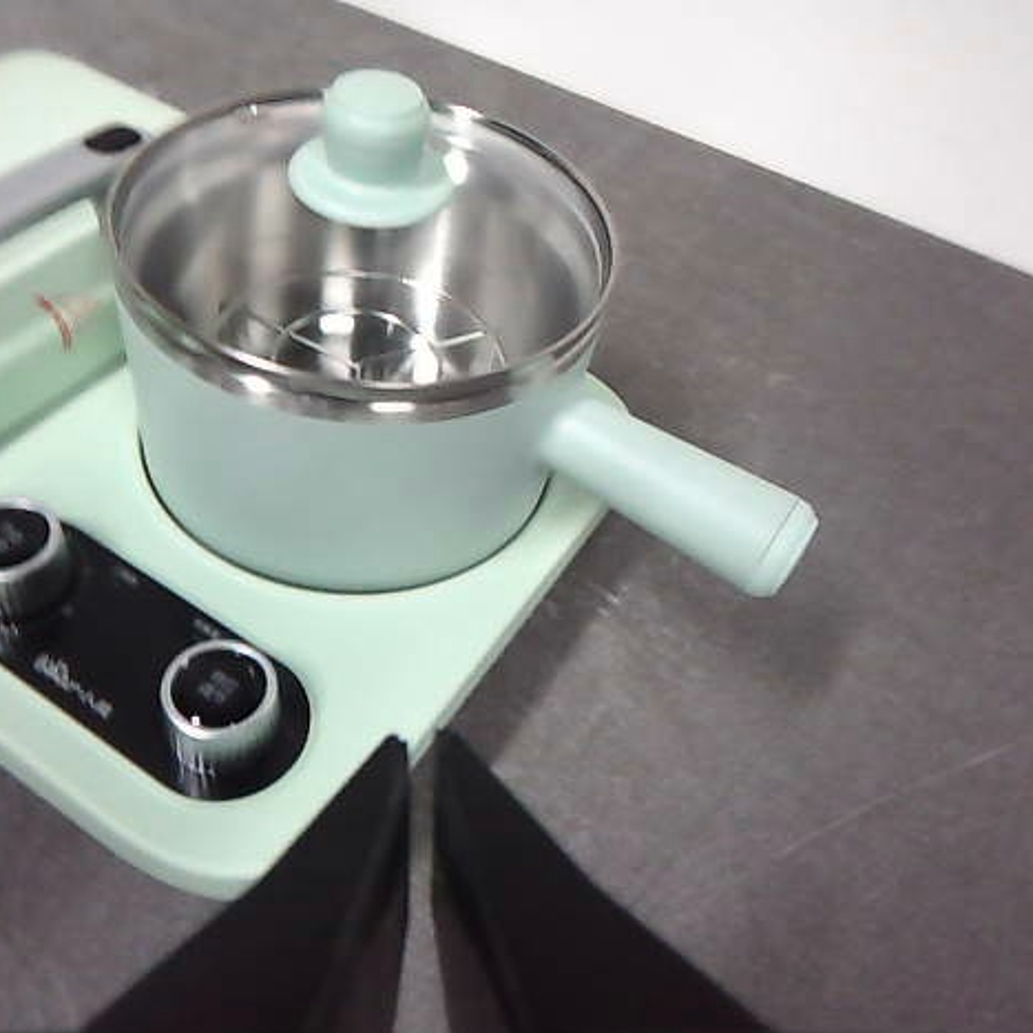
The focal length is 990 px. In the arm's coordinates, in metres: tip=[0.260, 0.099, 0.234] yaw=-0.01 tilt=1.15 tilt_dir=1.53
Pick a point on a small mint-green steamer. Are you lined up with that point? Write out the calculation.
Small mint-green steamer: at (343, 423)
Where the gripper would land if lowered vertically: below the picture
Error right in the picture: about -0.015 m
Error up in the picture: about 0.146 m
Picture right, in the arm's axes = (cos(yaw), sin(yaw)) = (cos(-0.01), sin(-0.01)) = (1.000, -0.010)
Picture up, in the arm's axes = (-sin(yaw), cos(yaw)) = (0.010, 1.000)
Move = error right * picture right + error up * picture up = -0.015 * (1.000, -0.010) + 0.146 * (0.010, 1.000) = (-0.014, 0.146) m
Goal = tip + move = (0.260, 0.099) + (-0.014, 0.146) = (0.246, 0.245) m
Distance to move = sqrt((-0.014)^2 + 0.146^2) = 0.147 m
Lined up (within 0.02 m)? 0.147 >= 0.02, so no
